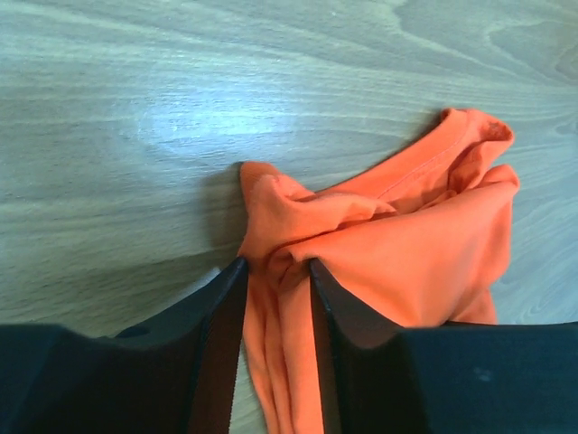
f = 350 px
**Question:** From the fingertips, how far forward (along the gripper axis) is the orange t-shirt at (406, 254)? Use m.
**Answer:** About 0.02 m.

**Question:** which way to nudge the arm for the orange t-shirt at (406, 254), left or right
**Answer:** I'm going with right.

